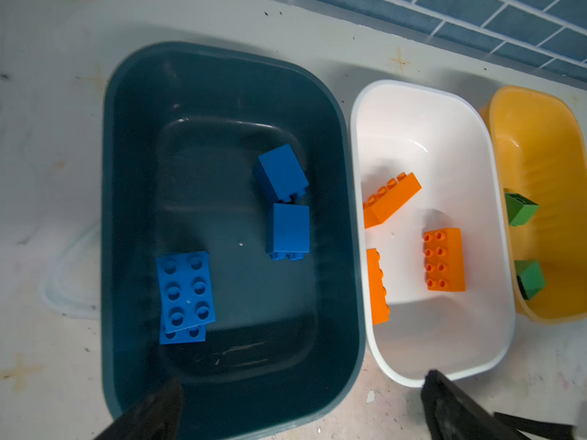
**Question:** Figure out the distance from the fingertips to the yellow tub at pixel (x=553, y=114). (Unit: millimetres) Number only.
**Answer:** 418

**Question:** How far laterally do the gripper fingers have to travel to be aligned with the white tub at pixel (x=433, y=94), in millimetres?
**Answer:** right by 129

**Question:** How far ahead, along the approach direction, is the white tub at pixel (x=433, y=94) from the gripper fingers, in millimetres? Number only.
**Answer:** 205

**Question:** What's the spacing between the jaw tips and the teal tub at pixel (x=225, y=76), in millimetres? Number only.
**Answer:** 201

**Question:** How far are the fingers' ends from the blue bricks, in millimetres? Number only.
**Answer:** 111

**Question:** Please report the up or down distance, in the wrist camera image, between the gripper's pointing line and the white tub at pixel (x=433, y=94). (Unit: millimetres)
**Answer:** up by 97

